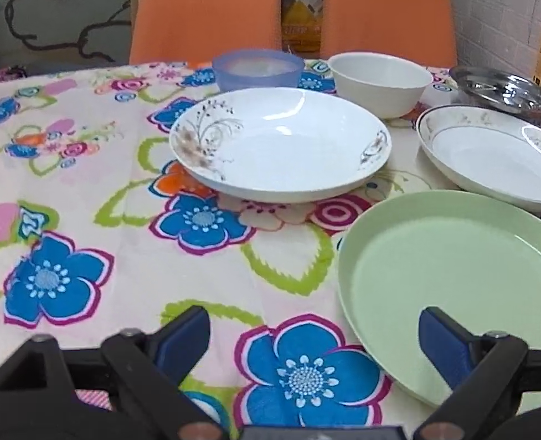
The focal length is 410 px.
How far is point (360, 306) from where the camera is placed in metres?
0.223

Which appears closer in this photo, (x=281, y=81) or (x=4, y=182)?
(x=4, y=182)

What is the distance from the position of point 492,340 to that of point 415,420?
0.317ft

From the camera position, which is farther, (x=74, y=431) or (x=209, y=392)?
(x=209, y=392)

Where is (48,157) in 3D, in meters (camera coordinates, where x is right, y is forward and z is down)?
(-0.212, 0.347, -0.057)

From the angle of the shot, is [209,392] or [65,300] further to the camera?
[65,300]

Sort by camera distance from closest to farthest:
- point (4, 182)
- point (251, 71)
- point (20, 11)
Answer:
point (4, 182)
point (251, 71)
point (20, 11)

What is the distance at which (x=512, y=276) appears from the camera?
23.8 cm

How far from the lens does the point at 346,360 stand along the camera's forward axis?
0.649ft

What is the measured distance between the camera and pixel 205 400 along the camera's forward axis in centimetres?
18.0

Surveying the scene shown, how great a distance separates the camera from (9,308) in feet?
0.696

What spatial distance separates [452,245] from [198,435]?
245mm

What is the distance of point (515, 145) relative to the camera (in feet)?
1.203

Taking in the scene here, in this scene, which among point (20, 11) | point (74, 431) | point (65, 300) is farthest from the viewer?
point (20, 11)

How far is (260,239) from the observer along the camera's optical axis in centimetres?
26.8

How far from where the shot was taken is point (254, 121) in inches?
15.04

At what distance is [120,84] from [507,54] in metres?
0.954

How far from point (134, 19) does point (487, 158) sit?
54.08 inches

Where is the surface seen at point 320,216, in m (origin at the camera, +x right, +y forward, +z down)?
(0.035, 0.287, -0.003)

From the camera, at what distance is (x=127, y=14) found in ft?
4.341

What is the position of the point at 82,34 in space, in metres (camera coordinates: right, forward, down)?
(-0.738, 1.346, -0.691)

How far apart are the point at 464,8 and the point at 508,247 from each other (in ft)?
3.790

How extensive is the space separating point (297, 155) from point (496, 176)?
183 millimetres
